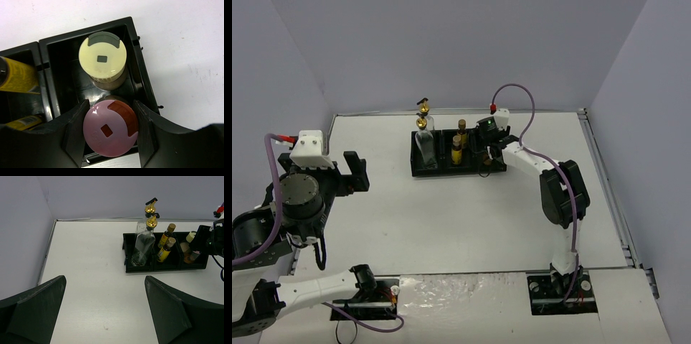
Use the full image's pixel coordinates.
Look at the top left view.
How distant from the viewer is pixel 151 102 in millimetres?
160

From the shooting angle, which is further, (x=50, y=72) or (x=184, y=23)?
(x=184, y=23)

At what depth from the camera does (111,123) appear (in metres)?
0.12

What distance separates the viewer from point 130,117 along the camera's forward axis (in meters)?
0.12

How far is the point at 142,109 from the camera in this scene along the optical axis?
10.9cm

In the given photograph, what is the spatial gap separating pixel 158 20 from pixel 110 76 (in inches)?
7.10

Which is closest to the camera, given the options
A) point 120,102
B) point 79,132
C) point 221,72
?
point 79,132

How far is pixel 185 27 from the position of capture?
24.6 centimetres

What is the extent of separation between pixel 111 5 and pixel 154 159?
0.26 m

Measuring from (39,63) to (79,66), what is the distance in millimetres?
83

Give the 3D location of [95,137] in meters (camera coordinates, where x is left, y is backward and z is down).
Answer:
(0.014, -0.121, 0.047)

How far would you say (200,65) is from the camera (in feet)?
0.78

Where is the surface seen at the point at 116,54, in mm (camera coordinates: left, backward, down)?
(-6, -133, -28)

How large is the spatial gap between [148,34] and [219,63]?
133 mm

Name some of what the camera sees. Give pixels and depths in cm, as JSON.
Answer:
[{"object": "tray", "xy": [141, 75], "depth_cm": 16.4}, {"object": "beige jar", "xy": [102, 59], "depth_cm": 13.3}, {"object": "pink jar", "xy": [105, 121], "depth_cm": 12.1}]

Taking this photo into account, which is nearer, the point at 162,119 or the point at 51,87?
the point at 162,119

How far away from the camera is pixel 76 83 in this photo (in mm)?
241

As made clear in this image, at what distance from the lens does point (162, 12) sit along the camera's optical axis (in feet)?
0.82
